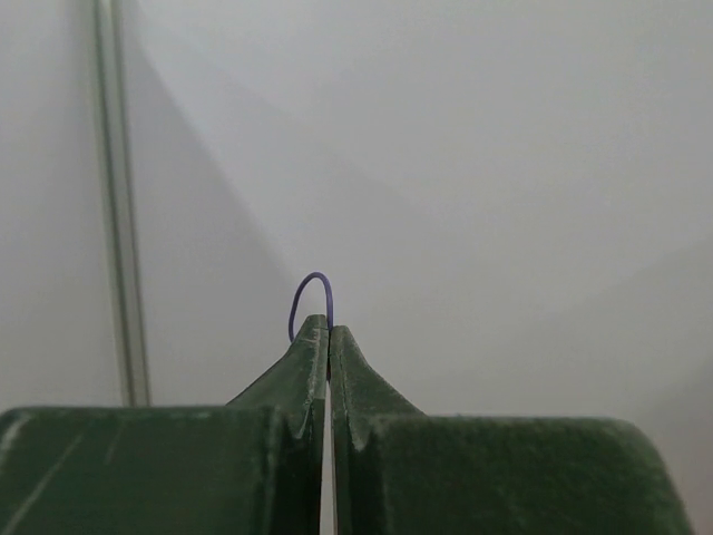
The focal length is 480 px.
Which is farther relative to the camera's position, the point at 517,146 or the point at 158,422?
the point at 517,146

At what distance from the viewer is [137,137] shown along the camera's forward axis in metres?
0.568

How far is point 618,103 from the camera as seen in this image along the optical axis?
576 mm

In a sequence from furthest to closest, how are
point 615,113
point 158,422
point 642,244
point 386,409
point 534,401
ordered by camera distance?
point 534,401, point 642,244, point 615,113, point 386,409, point 158,422

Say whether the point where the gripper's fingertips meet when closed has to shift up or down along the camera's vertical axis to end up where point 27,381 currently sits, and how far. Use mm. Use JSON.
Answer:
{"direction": "down", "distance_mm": 91}

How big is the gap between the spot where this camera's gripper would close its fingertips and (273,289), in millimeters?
487

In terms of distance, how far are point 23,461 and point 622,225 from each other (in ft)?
2.249

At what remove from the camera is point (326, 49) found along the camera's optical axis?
0.549 metres

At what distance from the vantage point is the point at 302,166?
58.5 cm

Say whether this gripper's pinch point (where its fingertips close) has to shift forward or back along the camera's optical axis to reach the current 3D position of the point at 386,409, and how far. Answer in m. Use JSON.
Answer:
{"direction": "back", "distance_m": 0.067}

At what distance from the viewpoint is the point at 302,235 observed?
0.608m

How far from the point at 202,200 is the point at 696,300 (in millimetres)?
648

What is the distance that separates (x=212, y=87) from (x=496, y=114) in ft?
1.100

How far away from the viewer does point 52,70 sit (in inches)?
17.64

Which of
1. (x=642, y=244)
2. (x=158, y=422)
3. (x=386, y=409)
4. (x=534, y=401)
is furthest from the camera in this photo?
(x=534, y=401)

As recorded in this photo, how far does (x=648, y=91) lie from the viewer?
57.4 centimetres

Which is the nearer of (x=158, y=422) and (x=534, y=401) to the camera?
(x=158, y=422)

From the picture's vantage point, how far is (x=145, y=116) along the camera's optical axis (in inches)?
22.07

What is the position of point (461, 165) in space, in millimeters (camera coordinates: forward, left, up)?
(591, -126, 123)

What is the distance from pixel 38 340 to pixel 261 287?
0.257 m

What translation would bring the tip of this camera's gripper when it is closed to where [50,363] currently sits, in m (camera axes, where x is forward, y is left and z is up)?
(0.328, 0.308, -0.080)

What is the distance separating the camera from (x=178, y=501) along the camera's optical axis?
0.030 m

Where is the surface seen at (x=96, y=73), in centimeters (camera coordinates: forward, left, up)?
(48.5, 27.1, 20.3)

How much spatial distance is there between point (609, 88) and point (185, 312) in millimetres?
589

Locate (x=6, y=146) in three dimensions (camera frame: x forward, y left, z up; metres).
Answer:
(0.410, 0.313, 0.108)

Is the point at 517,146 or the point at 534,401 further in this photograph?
the point at 534,401

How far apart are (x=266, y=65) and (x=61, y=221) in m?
0.283
